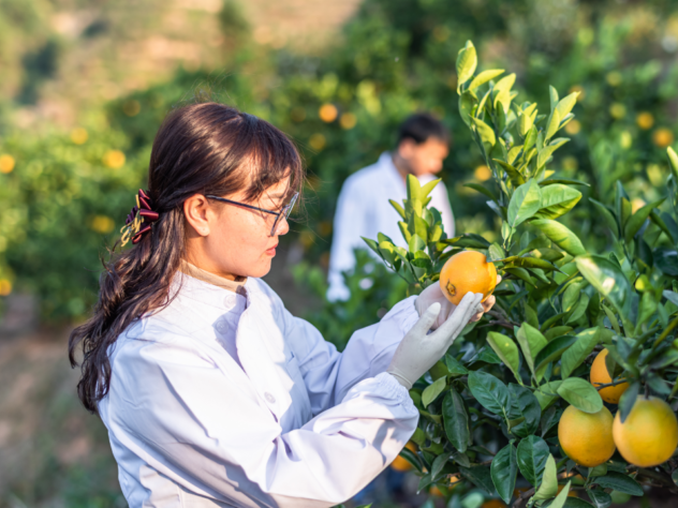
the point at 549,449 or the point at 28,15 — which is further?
the point at 28,15

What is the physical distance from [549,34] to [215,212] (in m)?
6.15

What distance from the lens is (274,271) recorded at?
560 centimetres

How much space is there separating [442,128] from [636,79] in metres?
1.71

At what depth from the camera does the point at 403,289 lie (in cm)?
175

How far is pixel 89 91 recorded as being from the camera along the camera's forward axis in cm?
1692

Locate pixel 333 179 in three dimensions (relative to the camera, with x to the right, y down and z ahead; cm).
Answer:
(-5, -60, 474)

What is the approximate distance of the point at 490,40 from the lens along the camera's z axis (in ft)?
23.1

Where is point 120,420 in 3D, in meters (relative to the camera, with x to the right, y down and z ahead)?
(-0.36, 0.27, 0.97)

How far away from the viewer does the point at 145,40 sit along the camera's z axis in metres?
18.3

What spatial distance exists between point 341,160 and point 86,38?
18600mm

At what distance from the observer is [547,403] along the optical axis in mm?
878

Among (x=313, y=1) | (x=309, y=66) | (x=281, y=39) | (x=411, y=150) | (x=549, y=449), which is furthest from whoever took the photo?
(x=313, y=1)

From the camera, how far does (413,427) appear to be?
0.94m

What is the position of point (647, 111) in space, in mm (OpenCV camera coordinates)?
(2060, -949, 3923)

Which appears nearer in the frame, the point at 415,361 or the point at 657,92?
the point at 415,361

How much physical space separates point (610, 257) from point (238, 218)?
2.08 feet

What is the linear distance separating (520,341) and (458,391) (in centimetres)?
26

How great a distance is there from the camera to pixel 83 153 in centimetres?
497

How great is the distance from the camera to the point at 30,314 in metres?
5.80

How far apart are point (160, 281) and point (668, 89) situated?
12.7 ft

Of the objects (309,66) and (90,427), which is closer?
(90,427)

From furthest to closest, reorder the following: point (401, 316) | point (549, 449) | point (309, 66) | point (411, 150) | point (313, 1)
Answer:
point (313, 1) > point (309, 66) > point (411, 150) > point (401, 316) > point (549, 449)
